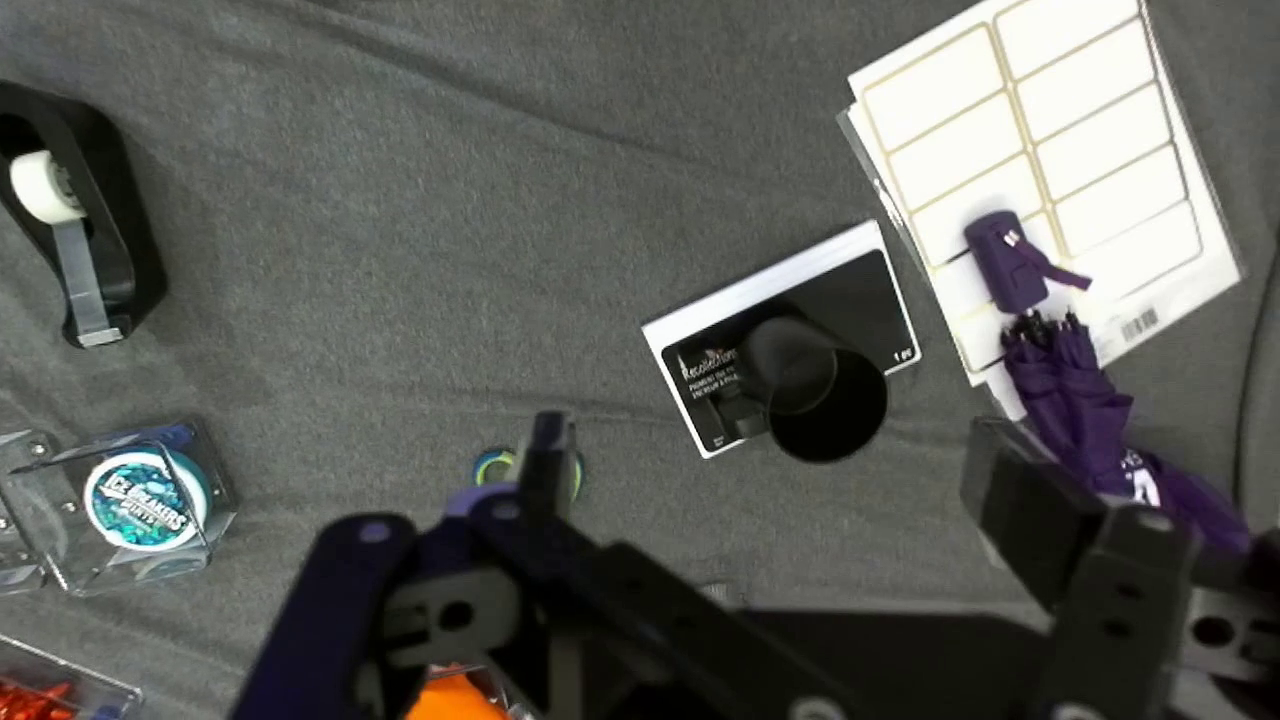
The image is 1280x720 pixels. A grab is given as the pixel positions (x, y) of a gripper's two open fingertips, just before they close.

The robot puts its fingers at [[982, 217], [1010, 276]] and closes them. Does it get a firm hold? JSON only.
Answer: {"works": false, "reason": "finger_hits_object"}

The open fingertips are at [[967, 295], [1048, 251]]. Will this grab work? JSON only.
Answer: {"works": true}

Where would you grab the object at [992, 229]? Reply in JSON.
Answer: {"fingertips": [[966, 276], [1037, 236]]}

